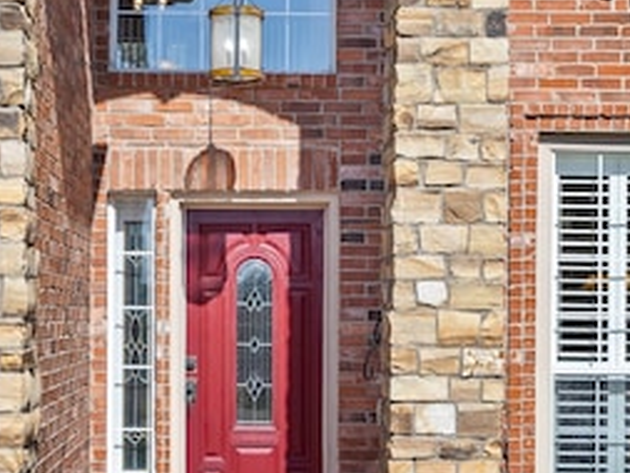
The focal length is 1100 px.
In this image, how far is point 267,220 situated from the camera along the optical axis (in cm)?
719

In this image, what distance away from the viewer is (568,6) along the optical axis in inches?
272

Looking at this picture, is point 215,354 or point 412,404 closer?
point 412,404

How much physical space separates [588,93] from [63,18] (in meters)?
3.16

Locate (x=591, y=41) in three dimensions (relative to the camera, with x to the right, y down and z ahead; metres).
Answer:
(1.67, -1.18, 6.88)

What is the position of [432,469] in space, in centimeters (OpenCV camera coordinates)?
(57, 113, 530)

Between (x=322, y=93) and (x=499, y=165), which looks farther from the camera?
(x=322, y=93)

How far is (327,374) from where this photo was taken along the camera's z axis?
23.2ft

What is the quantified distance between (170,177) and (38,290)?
2.12 m

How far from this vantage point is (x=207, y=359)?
23.4 feet

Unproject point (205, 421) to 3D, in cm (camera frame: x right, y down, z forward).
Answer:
(-72, 122, 710)

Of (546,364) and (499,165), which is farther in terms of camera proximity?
(546,364)

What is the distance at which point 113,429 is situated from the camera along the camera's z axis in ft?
22.5

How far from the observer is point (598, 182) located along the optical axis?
272 inches

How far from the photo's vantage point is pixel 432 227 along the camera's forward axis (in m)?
5.36

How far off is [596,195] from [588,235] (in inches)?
9.8

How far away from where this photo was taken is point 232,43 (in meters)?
6.85

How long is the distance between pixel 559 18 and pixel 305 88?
5.24 feet

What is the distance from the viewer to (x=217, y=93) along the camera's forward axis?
6980 millimetres

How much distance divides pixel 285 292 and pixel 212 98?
133cm

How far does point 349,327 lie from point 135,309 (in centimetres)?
138
